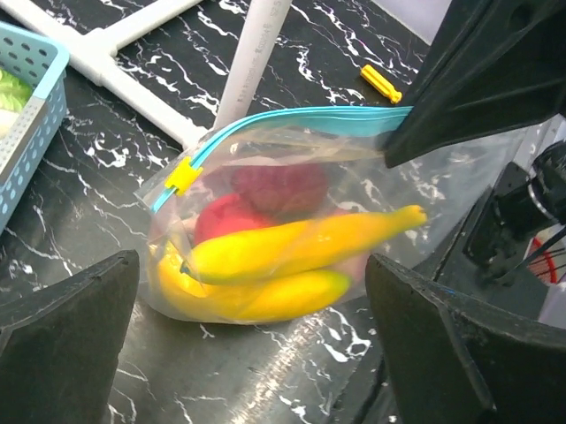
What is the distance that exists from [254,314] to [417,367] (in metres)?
0.179

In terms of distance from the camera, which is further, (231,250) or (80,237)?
(80,237)

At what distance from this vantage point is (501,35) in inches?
6.06

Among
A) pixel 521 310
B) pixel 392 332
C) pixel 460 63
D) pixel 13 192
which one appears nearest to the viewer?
pixel 392 332

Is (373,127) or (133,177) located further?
(133,177)

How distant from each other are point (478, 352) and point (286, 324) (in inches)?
11.97

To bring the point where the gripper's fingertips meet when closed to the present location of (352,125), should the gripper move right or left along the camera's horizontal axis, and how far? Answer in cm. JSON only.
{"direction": "right", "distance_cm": 4.4}

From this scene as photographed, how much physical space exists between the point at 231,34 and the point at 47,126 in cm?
28.2

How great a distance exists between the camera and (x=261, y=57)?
27.9 centimetres

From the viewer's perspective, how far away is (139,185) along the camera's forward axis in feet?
1.244

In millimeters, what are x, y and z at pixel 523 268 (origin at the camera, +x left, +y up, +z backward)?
(-304, -72, -500)

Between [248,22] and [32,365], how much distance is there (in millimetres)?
248

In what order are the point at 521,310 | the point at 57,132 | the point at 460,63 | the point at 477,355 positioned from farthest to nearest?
the point at 521,310
the point at 57,132
the point at 460,63
the point at 477,355

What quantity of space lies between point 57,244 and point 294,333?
9.20 inches

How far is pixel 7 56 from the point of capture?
33.3 cm

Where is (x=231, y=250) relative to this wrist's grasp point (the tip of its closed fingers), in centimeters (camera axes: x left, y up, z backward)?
(1.9, -0.4, -8.0)

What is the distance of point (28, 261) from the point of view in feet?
1.031

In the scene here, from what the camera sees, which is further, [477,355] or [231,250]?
[231,250]

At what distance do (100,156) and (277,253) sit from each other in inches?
9.63

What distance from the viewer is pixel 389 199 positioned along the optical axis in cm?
23.5

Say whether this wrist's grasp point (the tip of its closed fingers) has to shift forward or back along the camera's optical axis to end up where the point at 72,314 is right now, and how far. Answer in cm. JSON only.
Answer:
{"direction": "back", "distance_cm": 5.6}

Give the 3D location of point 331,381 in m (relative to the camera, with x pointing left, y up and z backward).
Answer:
(-0.045, -0.159, -0.359)

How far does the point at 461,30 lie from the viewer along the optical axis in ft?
0.538

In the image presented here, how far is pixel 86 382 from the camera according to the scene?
10.0cm

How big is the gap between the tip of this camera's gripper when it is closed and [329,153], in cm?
7.0

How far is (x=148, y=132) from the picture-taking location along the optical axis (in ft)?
1.343

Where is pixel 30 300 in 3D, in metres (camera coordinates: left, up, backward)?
(0.063, -0.022, -0.090)
